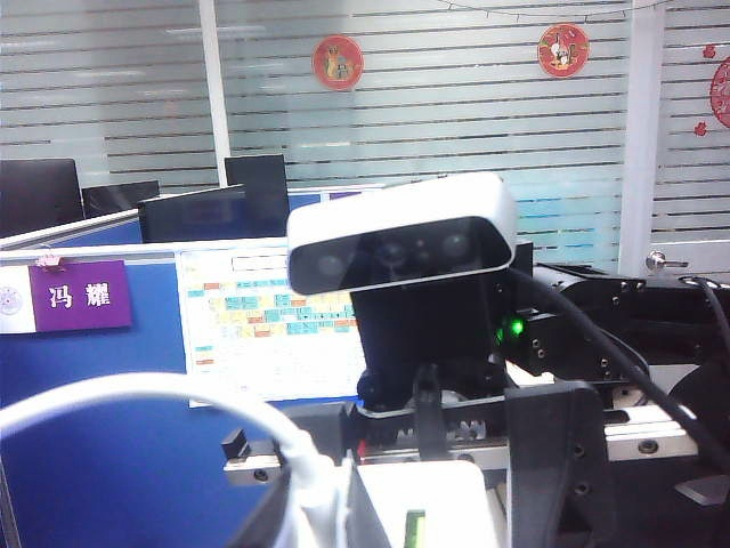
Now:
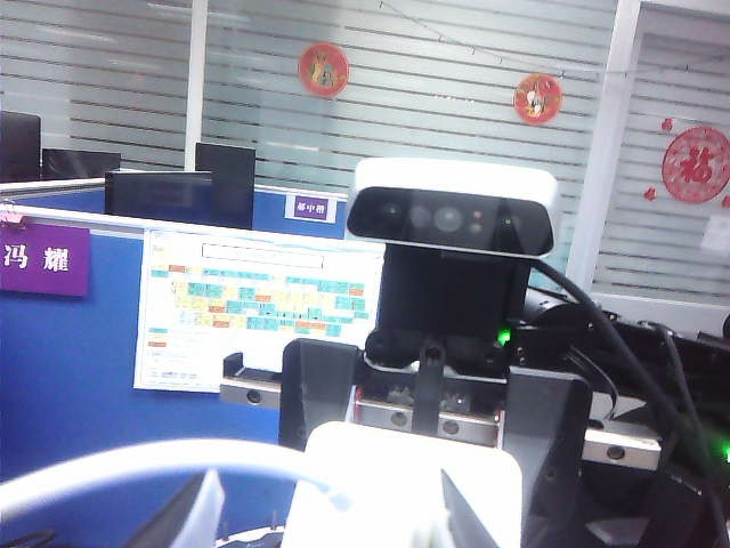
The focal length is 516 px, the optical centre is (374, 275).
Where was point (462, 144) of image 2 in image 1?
[490, 112]
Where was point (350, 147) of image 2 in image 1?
[379, 135]
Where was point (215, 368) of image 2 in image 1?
[263, 377]
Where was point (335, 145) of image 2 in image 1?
[364, 136]
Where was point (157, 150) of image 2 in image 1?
[194, 171]
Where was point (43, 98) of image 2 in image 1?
[82, 140]
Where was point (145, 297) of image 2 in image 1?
[186, 318]
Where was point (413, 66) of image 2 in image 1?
[427, 41]
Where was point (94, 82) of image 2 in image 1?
[123, 116]
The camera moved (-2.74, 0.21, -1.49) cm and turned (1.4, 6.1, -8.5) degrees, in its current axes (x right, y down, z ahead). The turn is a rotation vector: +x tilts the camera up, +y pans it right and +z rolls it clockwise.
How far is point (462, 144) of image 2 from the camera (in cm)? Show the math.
Same point in image 1: (490, 112)
Lens distortion: small
Corrected for the turn = (490, 112) rotated by (-1.4, -6.1, 8.5) degrees = (454, 143)
Parallax in x = 454 - 462 = -8 px, too small to triangulate
Depth: about 154.7 cm
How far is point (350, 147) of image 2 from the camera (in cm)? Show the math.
Same point in image 1: (379, 135)
Lens distortion: small
Corrected for the turn = (379, 135) rotated by (-1.4, -6.1, 8.5) degrees = (344, 146)
Parallax in x = 344 - 350 = -6 px, too small to triangulate
Depth: about 152.8 cm
